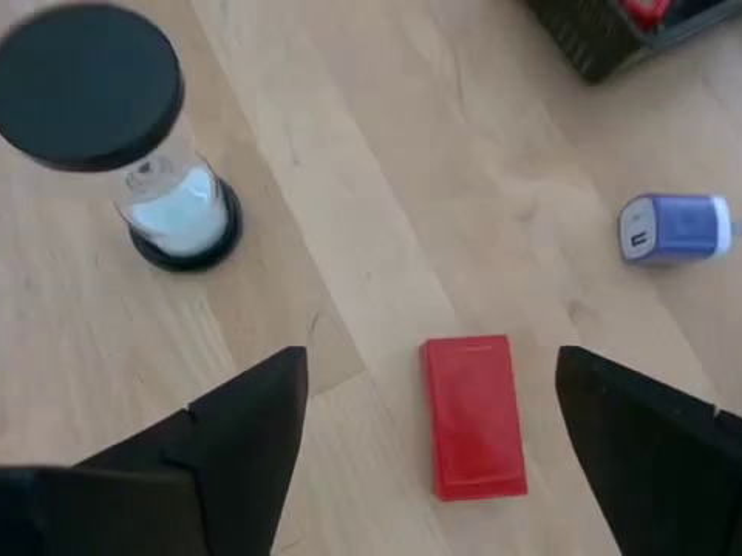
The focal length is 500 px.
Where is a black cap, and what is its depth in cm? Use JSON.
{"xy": [82, 90], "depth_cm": 12.0}
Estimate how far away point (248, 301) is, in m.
0.209
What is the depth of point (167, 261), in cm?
20.2
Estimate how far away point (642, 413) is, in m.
0.077
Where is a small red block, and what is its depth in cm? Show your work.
Pixel: (478, 465)
Opposite edges: (467, 338), (481, 498)
Apparent size = sqrt((481 - 467)^2 + (498 - 338)^2) = 161 px
Real size: about 5.9 cm
Depth = focal length * real size / apparent size = 500 * 5.9 / 161 = 18.3 cm
